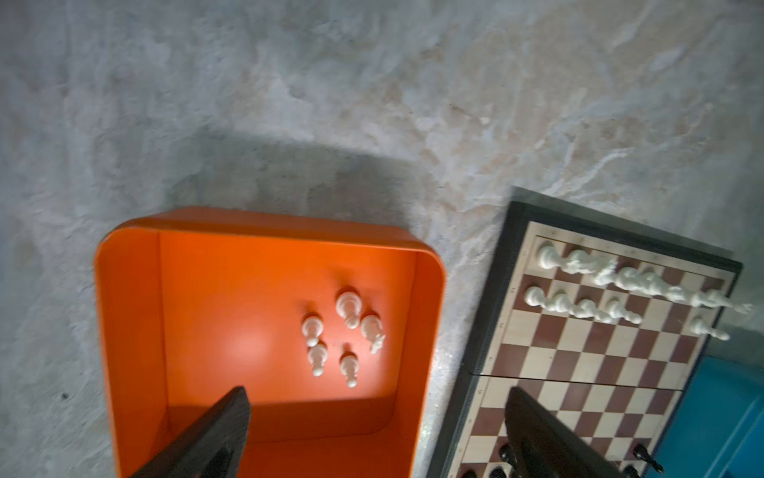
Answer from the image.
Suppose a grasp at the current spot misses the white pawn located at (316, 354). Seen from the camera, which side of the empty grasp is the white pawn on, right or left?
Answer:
left
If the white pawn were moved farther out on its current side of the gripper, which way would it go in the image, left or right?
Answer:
left
